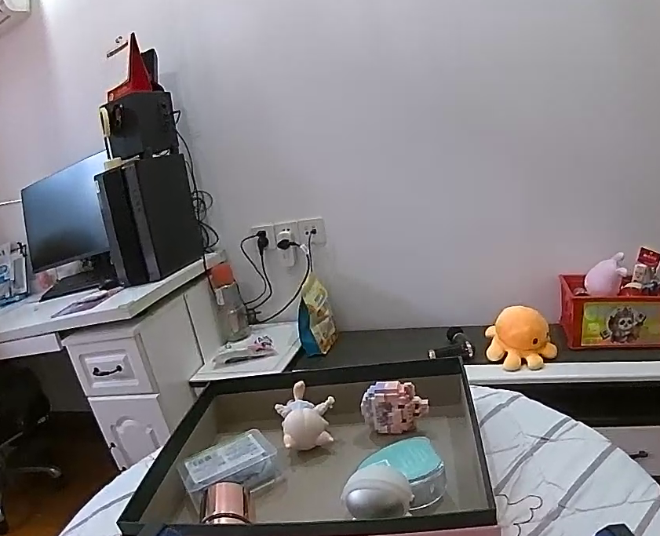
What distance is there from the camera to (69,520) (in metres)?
1.435

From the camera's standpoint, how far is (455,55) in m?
1.331

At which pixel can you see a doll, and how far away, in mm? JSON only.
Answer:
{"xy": [307, 422], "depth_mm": 442}

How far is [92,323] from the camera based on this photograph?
1.227 meters

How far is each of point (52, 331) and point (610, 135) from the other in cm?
175.0

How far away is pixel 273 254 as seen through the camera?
1.625 meters

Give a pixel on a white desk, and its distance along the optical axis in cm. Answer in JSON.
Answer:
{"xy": [78, 318], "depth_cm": 124.6}

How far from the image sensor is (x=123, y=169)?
1.320 m

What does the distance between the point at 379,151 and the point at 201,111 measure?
0.627 meters

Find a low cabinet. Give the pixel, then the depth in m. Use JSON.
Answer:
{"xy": [628, 375], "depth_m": 1.032}

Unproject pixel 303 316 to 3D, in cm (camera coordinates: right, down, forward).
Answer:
(-8.0, 14.4, 144.9)

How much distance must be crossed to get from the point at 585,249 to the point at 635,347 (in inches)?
13.53

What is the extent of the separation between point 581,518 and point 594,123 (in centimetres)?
130.2

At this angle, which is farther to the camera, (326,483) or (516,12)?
(516,12)

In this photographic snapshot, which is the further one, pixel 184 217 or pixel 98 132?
pixel 98 132

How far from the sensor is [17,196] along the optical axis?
190.5 cm

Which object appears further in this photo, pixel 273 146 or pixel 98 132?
pixel 98 132

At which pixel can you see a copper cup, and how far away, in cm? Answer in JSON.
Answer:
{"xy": [228, 503], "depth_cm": 32.7}

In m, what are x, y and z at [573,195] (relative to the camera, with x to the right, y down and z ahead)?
(0.715, -0.255, 1.329)

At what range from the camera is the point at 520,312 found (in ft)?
3.929

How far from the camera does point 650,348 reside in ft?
3.760
